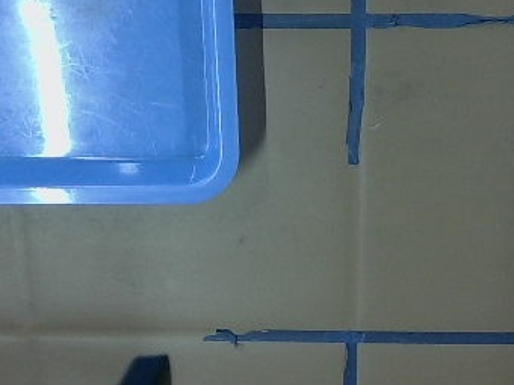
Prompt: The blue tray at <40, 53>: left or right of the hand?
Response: left

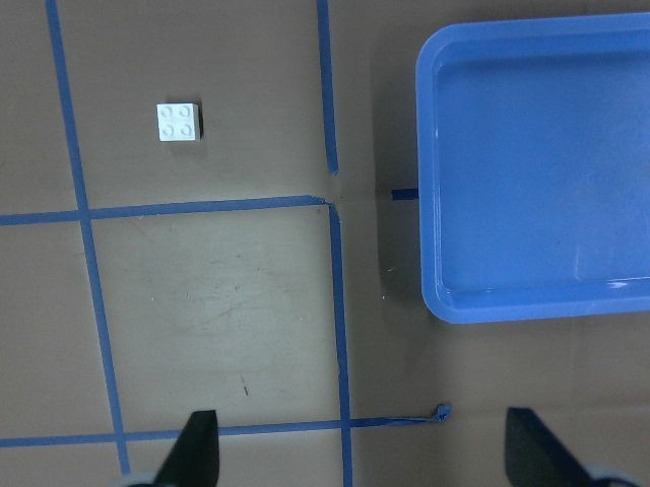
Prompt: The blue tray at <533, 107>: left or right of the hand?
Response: right

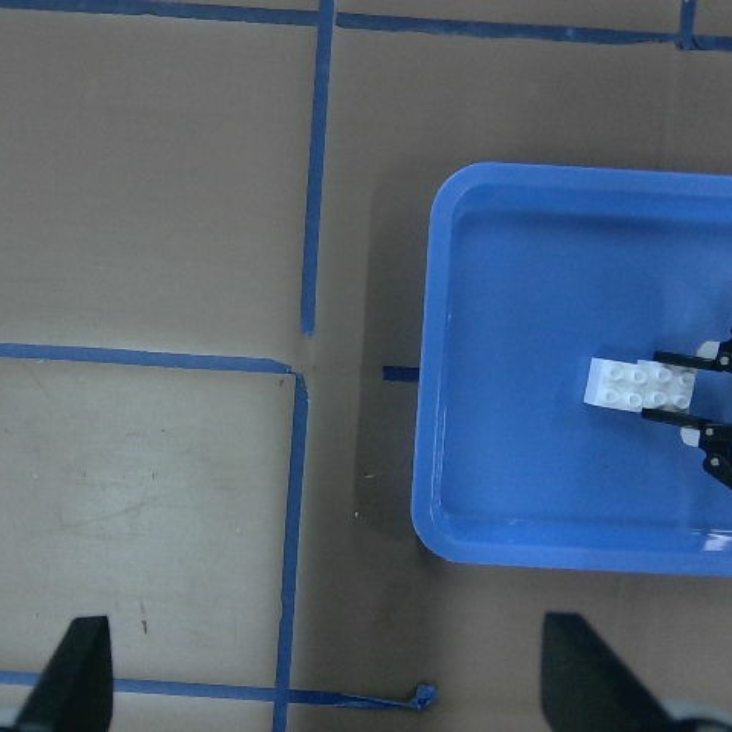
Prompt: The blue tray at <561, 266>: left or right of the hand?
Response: right

